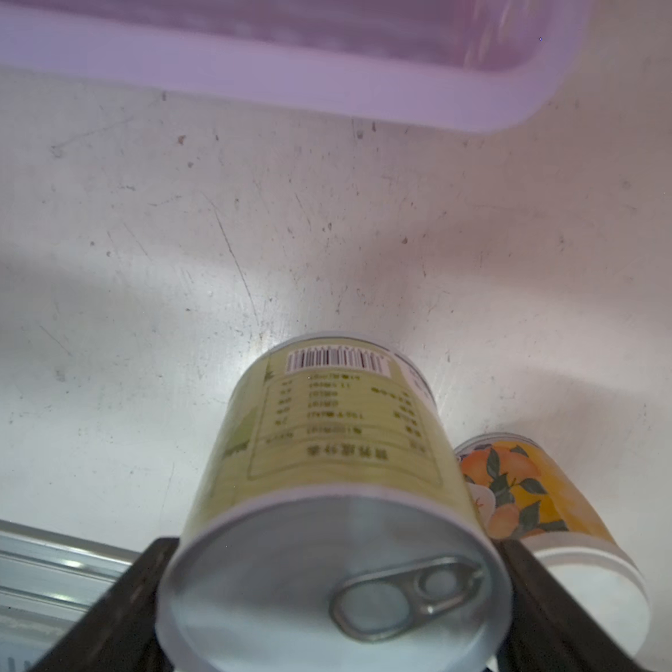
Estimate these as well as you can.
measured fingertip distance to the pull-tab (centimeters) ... 2.6
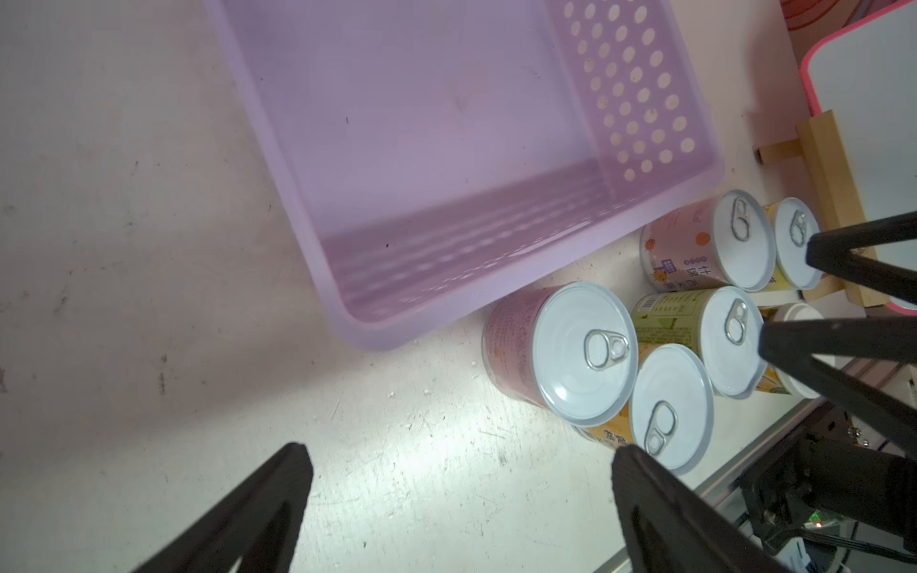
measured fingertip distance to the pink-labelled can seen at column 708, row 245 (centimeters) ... 24.1
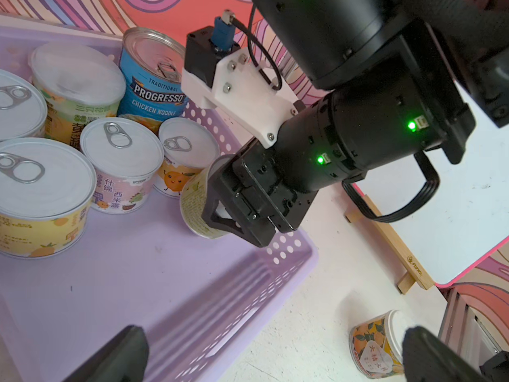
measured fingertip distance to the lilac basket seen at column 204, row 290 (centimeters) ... 22.5
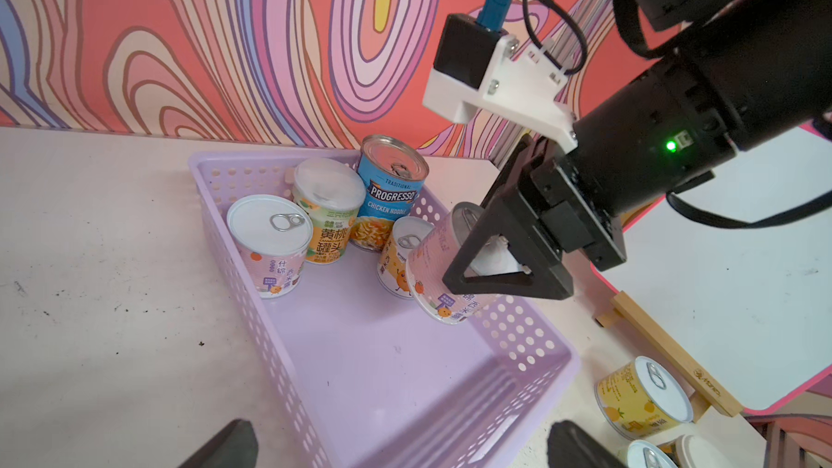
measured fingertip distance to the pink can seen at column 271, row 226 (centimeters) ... 24.0
